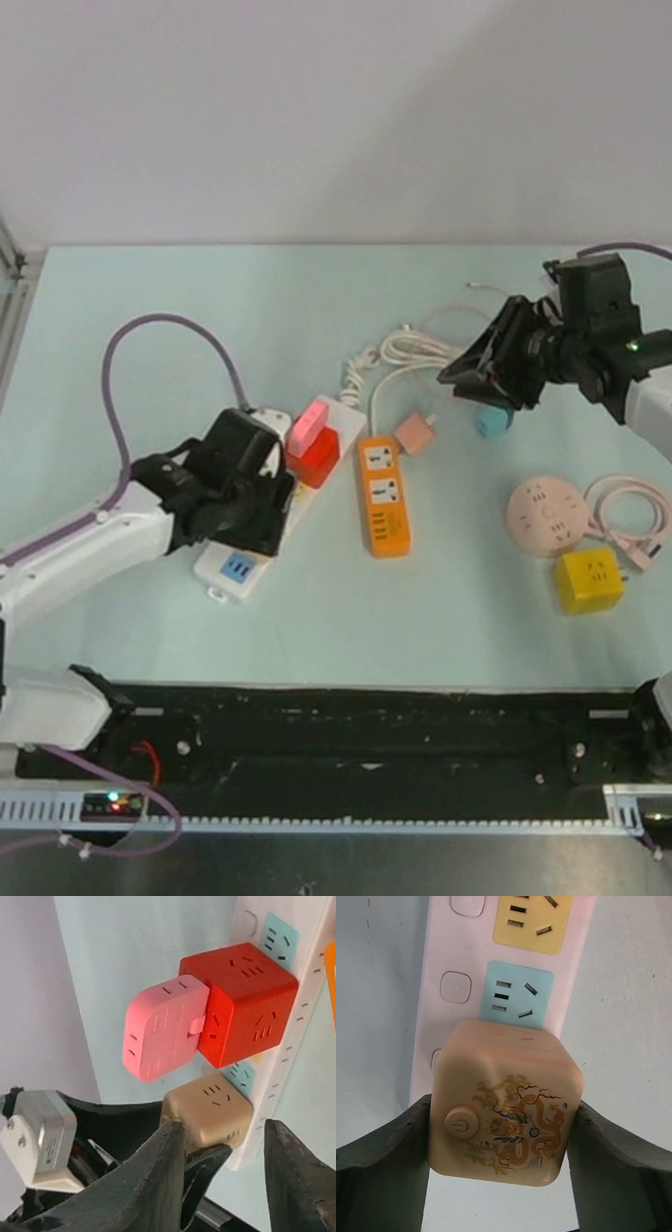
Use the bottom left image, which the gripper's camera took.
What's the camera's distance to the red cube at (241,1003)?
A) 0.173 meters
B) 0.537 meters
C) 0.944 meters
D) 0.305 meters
D
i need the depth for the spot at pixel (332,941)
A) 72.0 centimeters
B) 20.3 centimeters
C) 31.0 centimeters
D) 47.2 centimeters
C
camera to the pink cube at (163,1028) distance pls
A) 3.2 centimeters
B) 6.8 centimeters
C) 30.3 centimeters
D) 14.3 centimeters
C
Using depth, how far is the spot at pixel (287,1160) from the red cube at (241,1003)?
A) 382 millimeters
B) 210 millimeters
B
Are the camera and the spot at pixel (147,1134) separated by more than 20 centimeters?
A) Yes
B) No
A
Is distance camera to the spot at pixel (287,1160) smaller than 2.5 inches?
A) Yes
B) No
B
